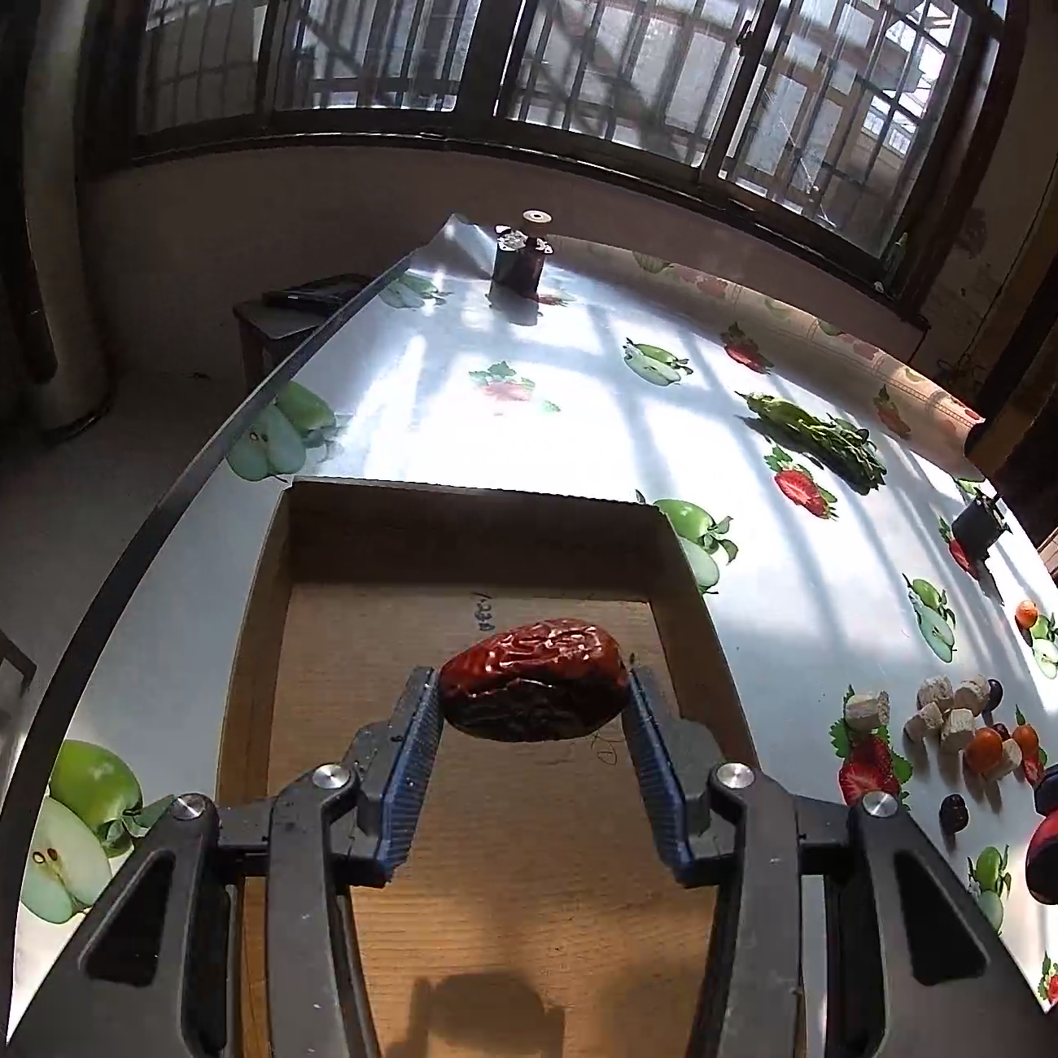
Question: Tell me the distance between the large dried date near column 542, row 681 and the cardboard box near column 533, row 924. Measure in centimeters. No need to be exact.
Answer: 13 cm

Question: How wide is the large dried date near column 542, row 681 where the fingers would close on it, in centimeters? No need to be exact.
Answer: Around 3 cm across.

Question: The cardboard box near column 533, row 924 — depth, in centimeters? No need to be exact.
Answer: Looks like 16 cm.

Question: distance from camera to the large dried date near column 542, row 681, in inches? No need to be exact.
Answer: Roughly 4 in.

